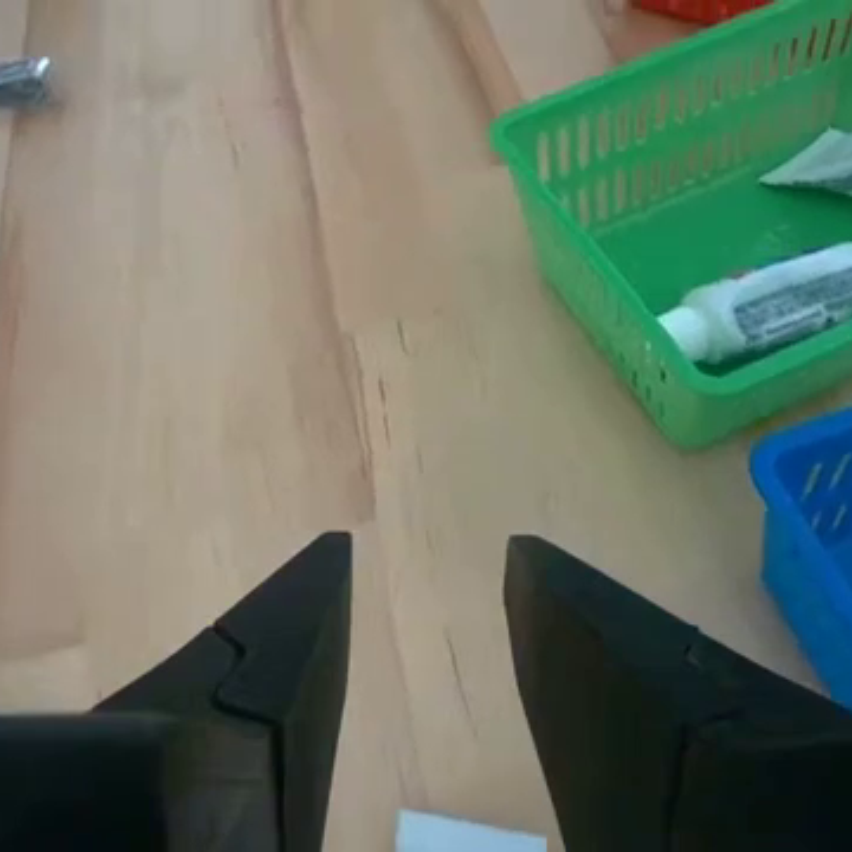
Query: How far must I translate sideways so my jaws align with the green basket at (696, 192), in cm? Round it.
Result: About 11 cm to the right, I think.
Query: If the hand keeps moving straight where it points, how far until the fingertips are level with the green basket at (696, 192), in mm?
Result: Looks like 191 mm.
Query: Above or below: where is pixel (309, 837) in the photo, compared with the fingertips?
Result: In the photo, pixel (309, 837) is below the fingertips.
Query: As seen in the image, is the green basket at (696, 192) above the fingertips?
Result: Yes.
